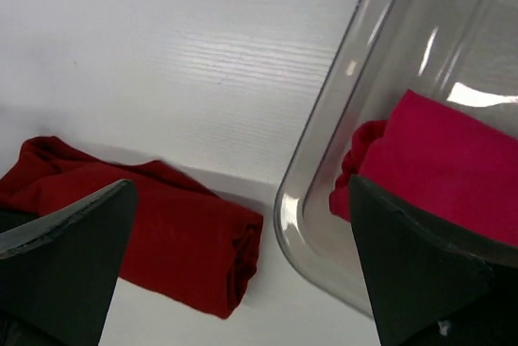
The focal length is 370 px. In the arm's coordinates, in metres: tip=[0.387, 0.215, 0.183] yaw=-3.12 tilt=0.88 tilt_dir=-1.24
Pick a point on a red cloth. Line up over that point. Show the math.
Red cloth: at (192, 252)
Spot straight below the gripper: (316, 152)
Offset right in the image ≈ -0.088 m
Offset up in the image ≈ -0.075 m
Image right, in the arm's axes = (cos(yaw), sin(yaw)) = (cos(-3.12), sin(-3.12)) = (-1.000, -0.022)
Image up, in the arm's axes = (-sin(yaw), cos(yaw)) = (0.022, -1.000)
Move = offset right × image right + offset up × image up = -0.088 × (-1.000, -0.022) + (-0.075) × (0.022, -1.000) = (0.086, 0.077) m
Goal = tip + move = (0.387, 0.215) + (0.086, 0.077) = (0.473, 0.292) m
Length of the move = √(0.086² + 0.077²) = 0.115 m
Lined up before the move (within 0.02 m)? 0.115 ≥ 0.02, so no
